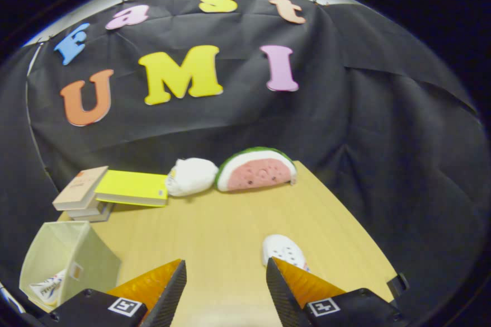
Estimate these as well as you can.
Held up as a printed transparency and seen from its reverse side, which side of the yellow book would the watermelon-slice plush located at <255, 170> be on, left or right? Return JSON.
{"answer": "left"}

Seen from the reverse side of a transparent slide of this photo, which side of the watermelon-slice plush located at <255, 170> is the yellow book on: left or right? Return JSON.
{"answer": "right"}

